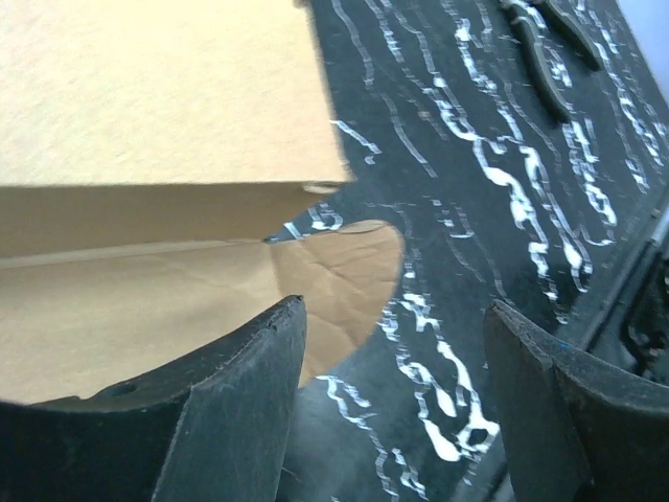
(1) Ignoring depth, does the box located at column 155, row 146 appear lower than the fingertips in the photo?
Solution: no
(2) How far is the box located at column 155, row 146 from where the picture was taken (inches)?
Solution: 4.2 inches
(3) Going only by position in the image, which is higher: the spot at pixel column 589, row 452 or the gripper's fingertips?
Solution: the gripper's fingertips
